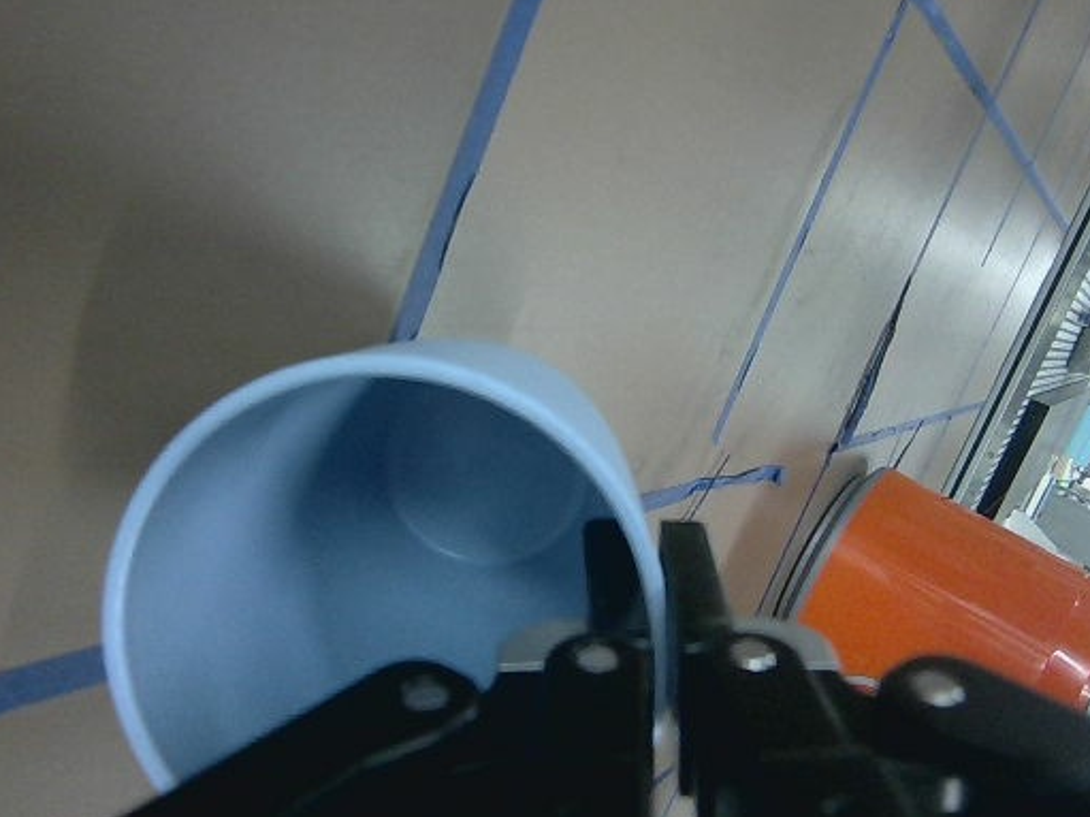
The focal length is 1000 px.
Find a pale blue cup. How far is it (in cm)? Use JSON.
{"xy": [376, 506], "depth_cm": 23.2}
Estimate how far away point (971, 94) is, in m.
0.58
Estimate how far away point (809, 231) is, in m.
0.45
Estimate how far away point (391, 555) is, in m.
0.23
